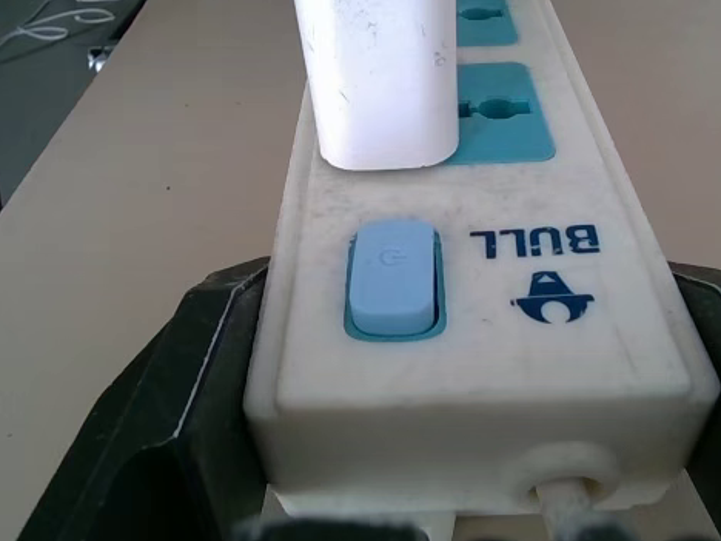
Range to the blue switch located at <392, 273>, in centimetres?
It's roughly 7.6 cm from the lens.
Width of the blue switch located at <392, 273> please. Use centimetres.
I'd estimate 1.1 cm.
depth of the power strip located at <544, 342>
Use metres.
I'd say 0.072 m.
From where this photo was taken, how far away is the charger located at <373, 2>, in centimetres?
Its depth is about 8.0 cm.
